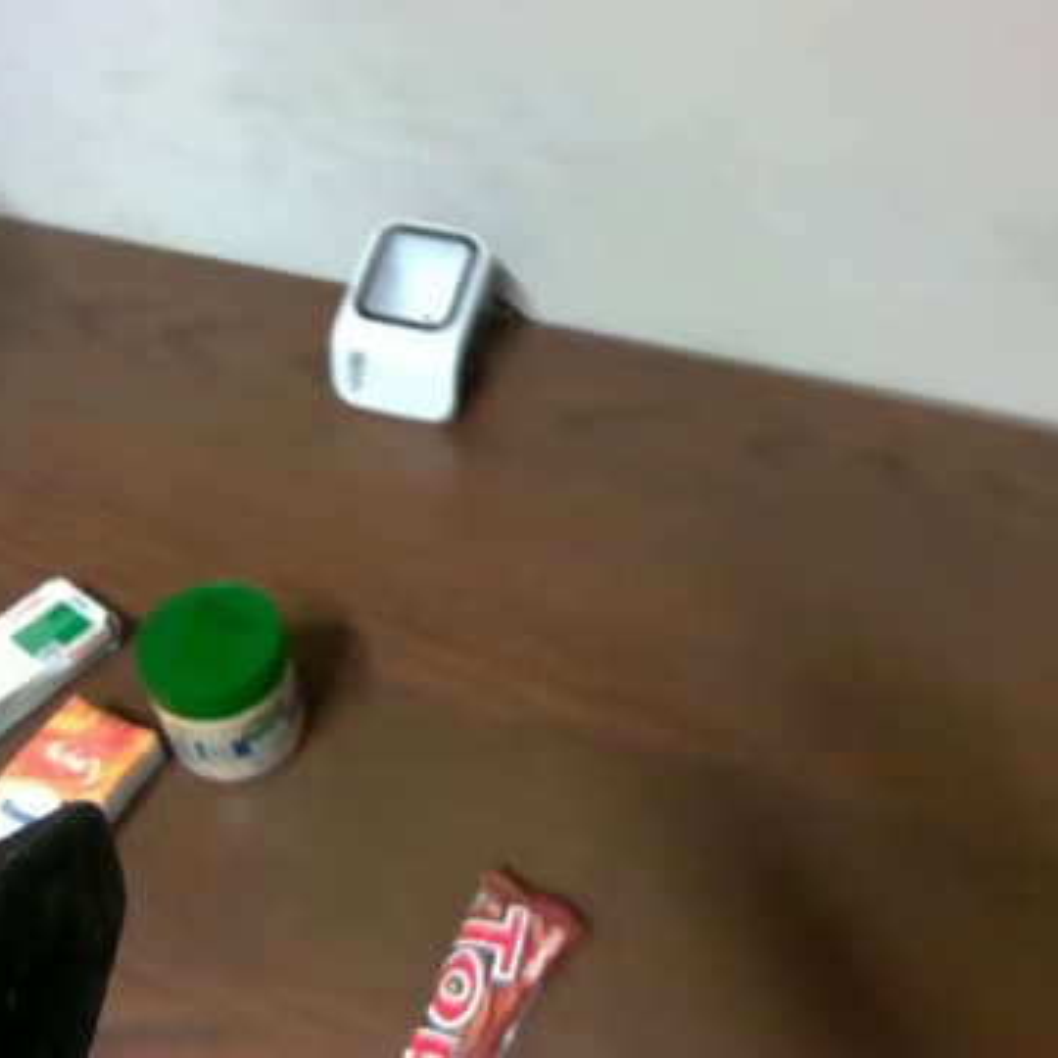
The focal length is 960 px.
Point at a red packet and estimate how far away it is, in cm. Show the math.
Position in the image: (518, 936)
Edges: (448, 960), (534, 999)
Size in the image = sqrt((534 - 448)^2 + (999 - 960)^2) = 94 px
Actual size ≈ 4.0 cm
Distance = focal length * actual size / size in the image = 960 * 4.0 / 94 = 40.9 cm
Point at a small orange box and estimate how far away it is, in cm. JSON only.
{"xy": [86, 759], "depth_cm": 45.2}
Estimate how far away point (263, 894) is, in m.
0.45
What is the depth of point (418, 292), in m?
0.65
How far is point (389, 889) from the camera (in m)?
0.45
